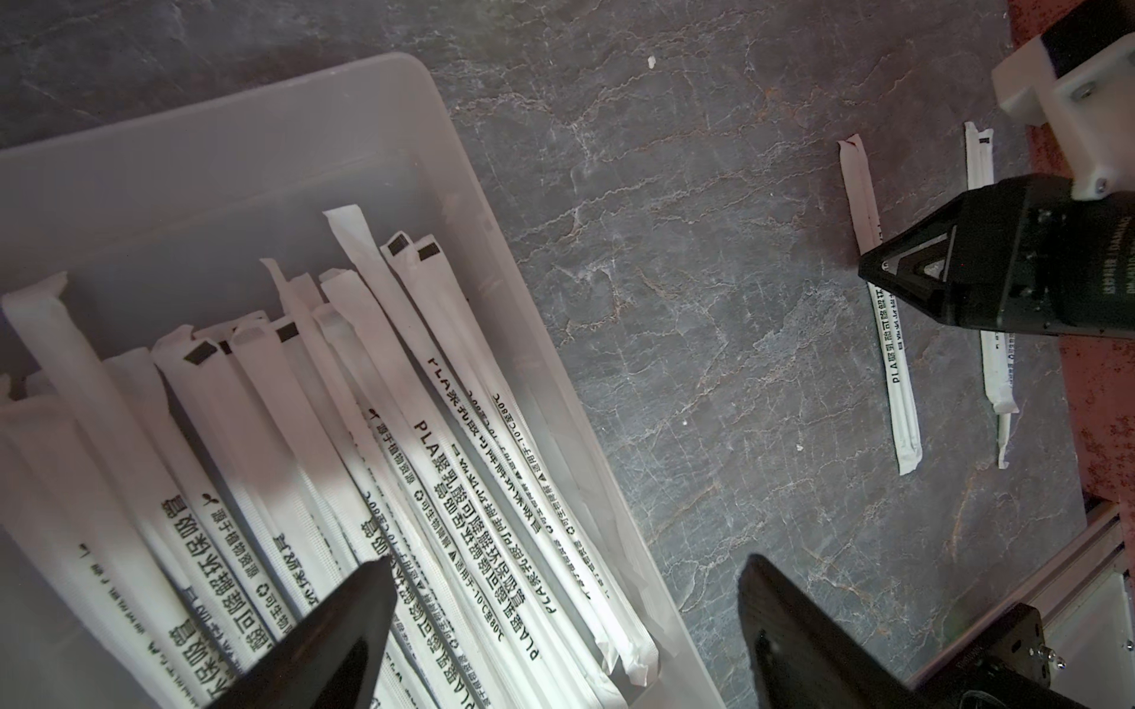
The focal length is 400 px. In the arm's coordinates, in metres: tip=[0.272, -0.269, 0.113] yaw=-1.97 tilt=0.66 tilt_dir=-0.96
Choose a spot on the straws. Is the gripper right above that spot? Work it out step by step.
Straws: at (408, 408)
Where the gripper would land: (485, 485)
Gap right in the image ≈ -0.034 m
Gap up in the image ≈ 0.034 m
Image right, in the arm's axes = (cos(yaw), sin(yaw)) = (cos(-1.97), sin(-1.97)) = (-0.389, -0.921)
Image up, in the arm's axes = (-sin(yaw), cos(yaw)) = (0.921, -0.389)
Move = gap right × image right + gap up × image up = -0.034 × (-0.389, -0.921) + 0.034 × (0.921, -0.389) = (0.045, 0.018) m
Goal = tip + move = (0.272, -0.269) + (0.045, 0.018) = (0.317, -0.251) m
Length of the move = √(0.045² + 0.018²) = 0.048 m
Lined up (within 0.02 m)? 0.048 ≥ 0.02, so no
